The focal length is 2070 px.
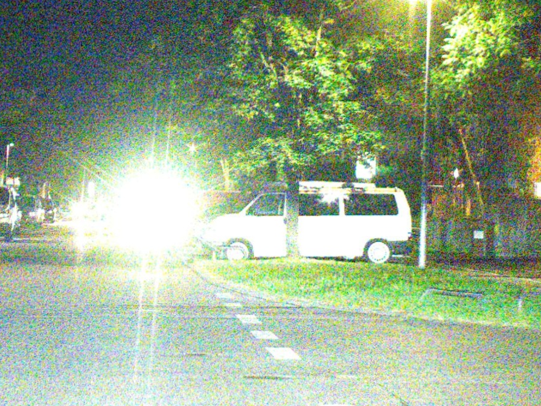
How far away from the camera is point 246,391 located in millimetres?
16572

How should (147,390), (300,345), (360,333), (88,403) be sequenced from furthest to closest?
1. (360,333)
2. (300,345)
3. (147,390)
4. (88,403)

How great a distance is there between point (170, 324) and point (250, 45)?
783 inches

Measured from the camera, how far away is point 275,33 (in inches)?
1957

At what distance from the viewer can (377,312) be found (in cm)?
2809

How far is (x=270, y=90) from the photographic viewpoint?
1810 inches

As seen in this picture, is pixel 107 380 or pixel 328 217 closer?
pixel 107 380

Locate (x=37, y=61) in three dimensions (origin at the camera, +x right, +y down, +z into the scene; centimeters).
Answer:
(-731, -439, 6465)

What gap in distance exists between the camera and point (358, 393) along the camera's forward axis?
16531mm

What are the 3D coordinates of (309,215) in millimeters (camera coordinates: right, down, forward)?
(881, 295, 47112)

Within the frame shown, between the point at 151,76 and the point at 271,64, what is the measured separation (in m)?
2.81

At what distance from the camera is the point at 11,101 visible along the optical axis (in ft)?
213

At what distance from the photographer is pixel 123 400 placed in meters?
15.5

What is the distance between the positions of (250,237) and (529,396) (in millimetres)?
32446

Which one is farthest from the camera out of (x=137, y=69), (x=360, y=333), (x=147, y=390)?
(x=137, y=69)

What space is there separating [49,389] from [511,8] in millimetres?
27411

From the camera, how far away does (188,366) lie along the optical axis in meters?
18.8

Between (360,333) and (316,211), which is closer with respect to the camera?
(360,333)

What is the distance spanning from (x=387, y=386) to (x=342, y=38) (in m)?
29.7

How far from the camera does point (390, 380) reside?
17734 mm

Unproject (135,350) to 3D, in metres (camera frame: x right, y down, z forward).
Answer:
(-1.36, 1.47, 20.83)

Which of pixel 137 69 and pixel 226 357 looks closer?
pixel 226 357

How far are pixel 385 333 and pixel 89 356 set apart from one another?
517 cm
